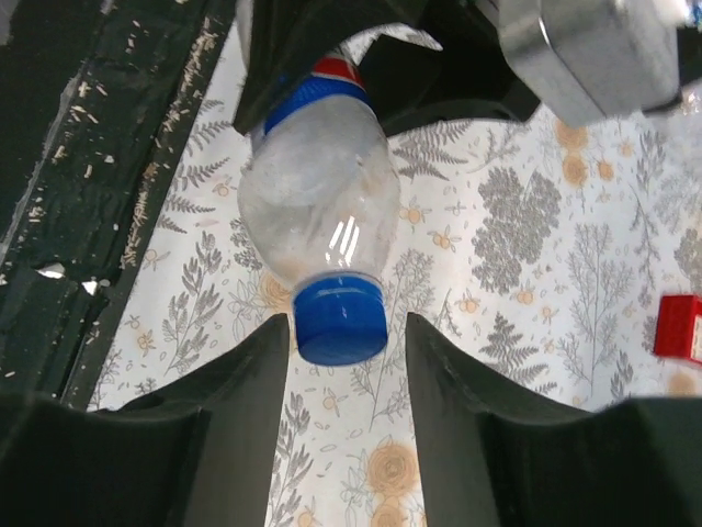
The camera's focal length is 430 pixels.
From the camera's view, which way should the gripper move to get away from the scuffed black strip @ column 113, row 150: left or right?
Right
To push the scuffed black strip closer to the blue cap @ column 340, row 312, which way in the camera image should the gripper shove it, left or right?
Right
